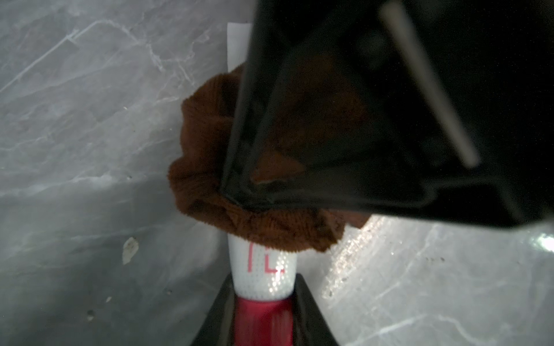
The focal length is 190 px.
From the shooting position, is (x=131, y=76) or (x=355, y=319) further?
(x=131, y=76)

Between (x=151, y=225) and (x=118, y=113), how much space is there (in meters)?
0.07

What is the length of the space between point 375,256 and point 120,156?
0.511ft

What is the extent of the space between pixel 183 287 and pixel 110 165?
3.11 inches

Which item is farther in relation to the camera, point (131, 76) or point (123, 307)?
point (131, 76)

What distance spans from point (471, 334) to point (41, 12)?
12.52 inches

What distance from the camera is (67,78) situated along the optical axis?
0.405 ft

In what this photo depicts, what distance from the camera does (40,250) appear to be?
0.351ft

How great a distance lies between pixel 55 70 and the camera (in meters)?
0.12

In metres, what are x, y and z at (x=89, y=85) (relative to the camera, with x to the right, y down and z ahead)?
(-0.114, -0.053, 0.123)

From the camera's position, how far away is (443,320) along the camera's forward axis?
0.10 m

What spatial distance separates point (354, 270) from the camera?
0.10m

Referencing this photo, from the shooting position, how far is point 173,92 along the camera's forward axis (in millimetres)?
122

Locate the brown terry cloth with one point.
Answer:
[209, 168]

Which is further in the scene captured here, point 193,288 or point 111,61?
point 111,61

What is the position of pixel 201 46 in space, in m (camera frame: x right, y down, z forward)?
(-0.044, -0.078, 0.127)

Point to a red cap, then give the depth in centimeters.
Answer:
(264,322), 7.9 centimeters

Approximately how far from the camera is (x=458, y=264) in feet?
0.34

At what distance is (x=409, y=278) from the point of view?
0.10m
